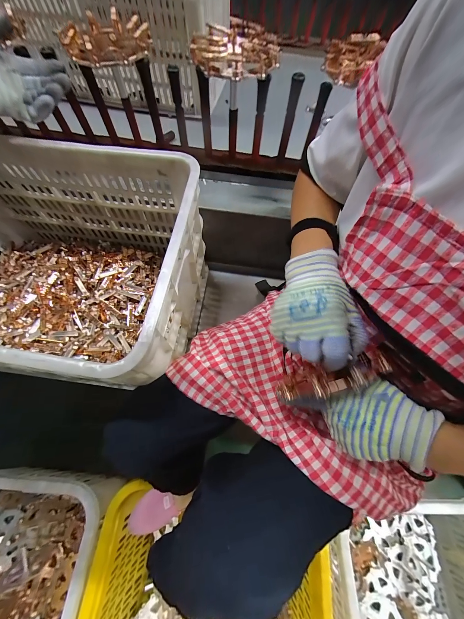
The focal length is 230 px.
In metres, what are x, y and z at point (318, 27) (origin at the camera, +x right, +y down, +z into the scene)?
(0.275, -0.893, 0.735)

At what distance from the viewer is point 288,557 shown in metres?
0.265

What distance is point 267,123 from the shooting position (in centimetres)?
42.3

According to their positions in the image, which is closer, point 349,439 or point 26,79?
point 349,439

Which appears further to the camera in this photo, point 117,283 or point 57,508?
point 57,508

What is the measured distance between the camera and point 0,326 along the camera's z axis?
1.479ft

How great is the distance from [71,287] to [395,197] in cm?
56.9

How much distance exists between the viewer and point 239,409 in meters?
0.307

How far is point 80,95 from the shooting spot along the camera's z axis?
0.585m

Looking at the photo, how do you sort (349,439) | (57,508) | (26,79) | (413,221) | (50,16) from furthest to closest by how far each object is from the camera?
1. (57,508)
2. (50,16)
3. (26,79)
4. (349,439)
5. (413,221)

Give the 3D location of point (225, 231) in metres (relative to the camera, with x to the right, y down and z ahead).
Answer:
(-0.015, -0.174, 0.522)

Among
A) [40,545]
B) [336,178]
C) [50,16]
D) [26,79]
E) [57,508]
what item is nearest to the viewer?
[336,178]

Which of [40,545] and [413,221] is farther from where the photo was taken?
[40,545]

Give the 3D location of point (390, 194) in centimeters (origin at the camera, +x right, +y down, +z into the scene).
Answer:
(14.4, -10.5, 21.1)

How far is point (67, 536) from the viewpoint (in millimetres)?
779

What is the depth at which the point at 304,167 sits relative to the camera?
49.1 centimetres

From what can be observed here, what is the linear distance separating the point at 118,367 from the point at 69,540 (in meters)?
0.988

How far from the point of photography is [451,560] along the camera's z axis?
2.747 feet

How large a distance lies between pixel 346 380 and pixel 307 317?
74 mm

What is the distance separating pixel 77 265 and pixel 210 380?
0.429 metres

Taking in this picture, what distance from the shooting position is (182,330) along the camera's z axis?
0.438 metres

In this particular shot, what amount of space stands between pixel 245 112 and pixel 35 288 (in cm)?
59.2

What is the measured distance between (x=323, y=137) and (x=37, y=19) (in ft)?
2.217
